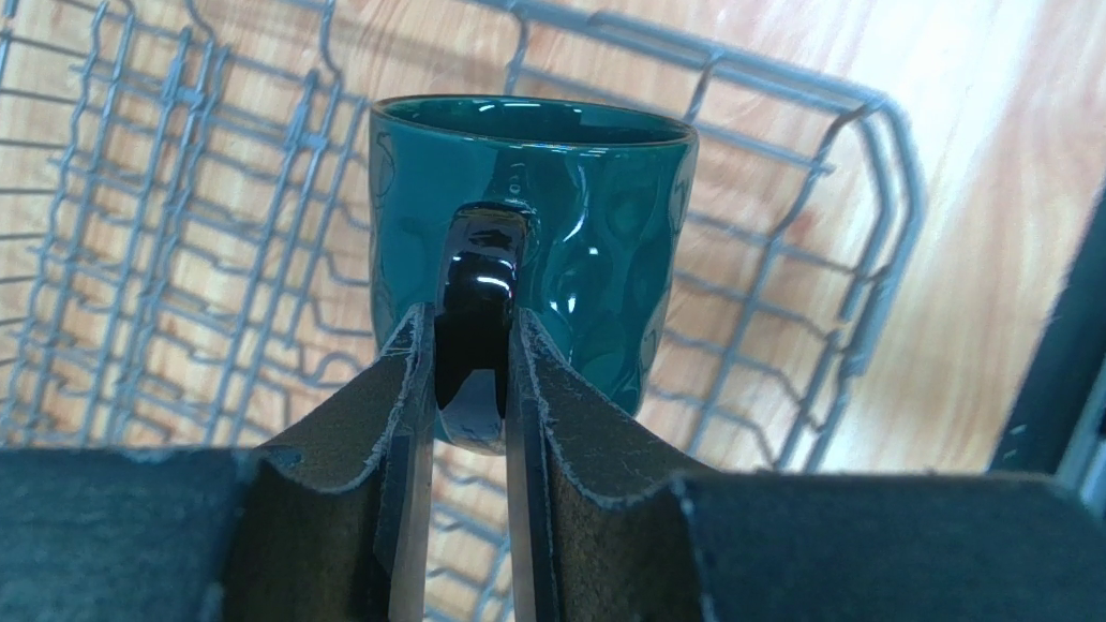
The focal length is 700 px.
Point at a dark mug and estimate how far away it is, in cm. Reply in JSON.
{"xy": [527, 189], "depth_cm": 15.5}
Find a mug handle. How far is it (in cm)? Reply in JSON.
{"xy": [490, 226], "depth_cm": 14.3}
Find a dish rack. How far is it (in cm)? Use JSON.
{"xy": [122, 298], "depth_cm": 43.5}
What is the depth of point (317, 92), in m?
0.397
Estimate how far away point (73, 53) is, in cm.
42.9
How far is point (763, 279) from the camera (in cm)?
34.3
